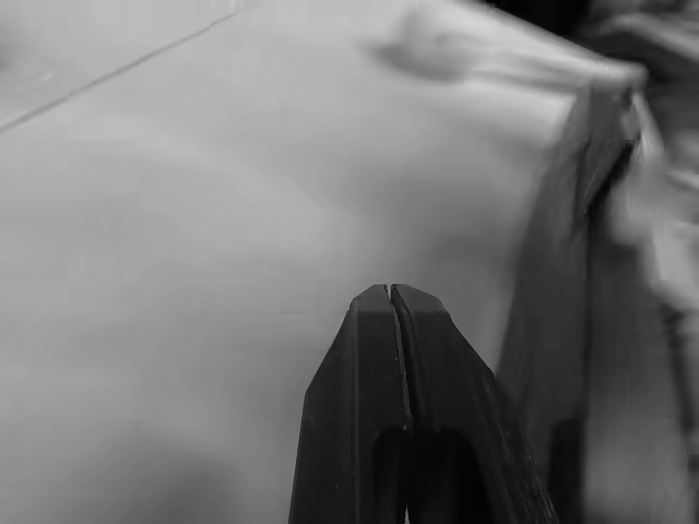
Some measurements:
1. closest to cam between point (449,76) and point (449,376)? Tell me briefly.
It looks like point (449,376) is nearer.
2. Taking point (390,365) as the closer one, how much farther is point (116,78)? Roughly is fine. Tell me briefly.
by 7 inches
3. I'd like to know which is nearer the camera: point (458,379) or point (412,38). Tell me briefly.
point (458,379)
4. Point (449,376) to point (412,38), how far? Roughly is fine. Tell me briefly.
Around 14 inches, point to point.
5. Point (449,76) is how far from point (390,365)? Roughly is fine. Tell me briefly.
Close to 14 inches.
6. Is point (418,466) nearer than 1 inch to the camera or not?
No
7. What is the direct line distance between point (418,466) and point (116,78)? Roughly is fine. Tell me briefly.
It comes to 10 inches.
